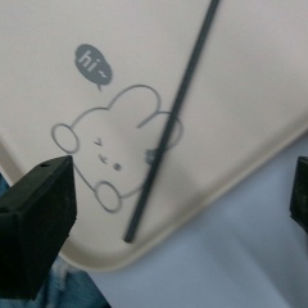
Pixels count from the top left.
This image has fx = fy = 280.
The breadth of the grey speech bubble @ (x=95, y=66) is about 1.8 cm.
The object referred to as the grey speech bubble @ (x=95, y=66) is roughly 3.2 cm long.
The grey speech bubble @ (x=95, y=66) appears at a camera distance of 18.1 cm.
